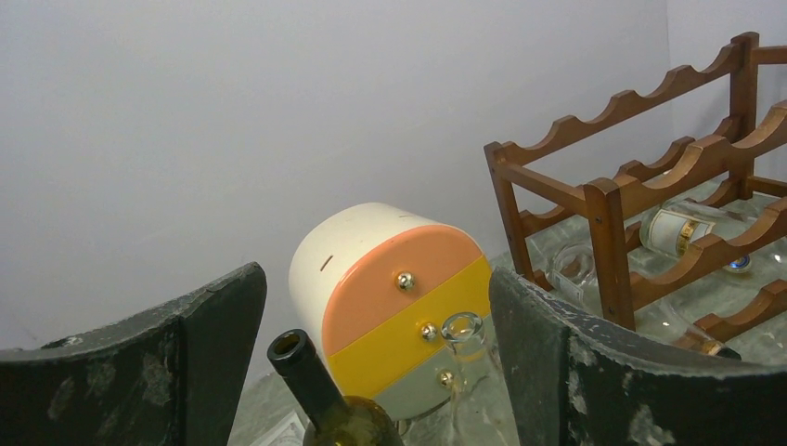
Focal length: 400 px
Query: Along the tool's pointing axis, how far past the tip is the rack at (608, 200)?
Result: About 15.7 centimetres.
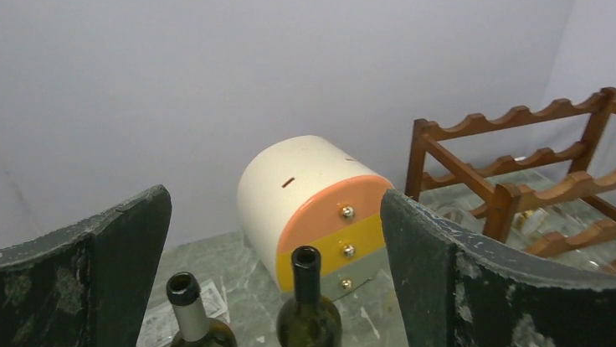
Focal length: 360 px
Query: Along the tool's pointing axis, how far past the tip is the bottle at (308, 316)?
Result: About 2.3 centimetres.
